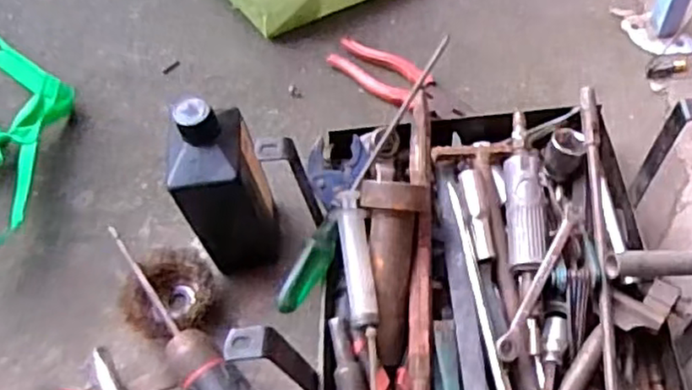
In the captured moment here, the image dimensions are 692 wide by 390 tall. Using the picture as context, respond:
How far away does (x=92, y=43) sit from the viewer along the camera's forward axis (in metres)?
0.733

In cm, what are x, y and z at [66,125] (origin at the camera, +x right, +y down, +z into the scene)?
(-26.8, -7.0, 69.0)

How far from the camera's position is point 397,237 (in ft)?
1.740

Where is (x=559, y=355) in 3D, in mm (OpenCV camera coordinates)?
(164, 122, 505)

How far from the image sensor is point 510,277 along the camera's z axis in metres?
0.539

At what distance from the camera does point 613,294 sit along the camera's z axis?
1.663ft

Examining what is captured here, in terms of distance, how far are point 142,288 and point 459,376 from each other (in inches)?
10.61

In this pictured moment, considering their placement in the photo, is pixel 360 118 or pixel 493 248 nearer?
pixel 493 248

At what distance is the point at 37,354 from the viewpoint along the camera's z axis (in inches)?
23.56

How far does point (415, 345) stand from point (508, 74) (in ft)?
1.085

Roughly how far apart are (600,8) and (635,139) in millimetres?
177

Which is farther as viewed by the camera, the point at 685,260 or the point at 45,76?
the point at 45,76

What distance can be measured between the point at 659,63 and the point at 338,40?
351 mm

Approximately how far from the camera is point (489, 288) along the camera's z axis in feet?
1.750

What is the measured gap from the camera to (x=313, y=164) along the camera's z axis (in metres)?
0.582

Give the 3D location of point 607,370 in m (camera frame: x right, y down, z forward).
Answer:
(0.193, 0.130, 0.485)

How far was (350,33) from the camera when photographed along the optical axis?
73.7cm

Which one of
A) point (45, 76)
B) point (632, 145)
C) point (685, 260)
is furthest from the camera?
point (45, 76)

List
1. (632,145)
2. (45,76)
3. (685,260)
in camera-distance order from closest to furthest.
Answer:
1. (685,260)
2. (632,145)
3. (45,76)

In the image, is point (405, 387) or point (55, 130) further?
point (55, 130)

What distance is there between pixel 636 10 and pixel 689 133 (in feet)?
0.544

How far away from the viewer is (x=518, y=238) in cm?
52.8

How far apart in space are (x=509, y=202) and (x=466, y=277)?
0.071 m
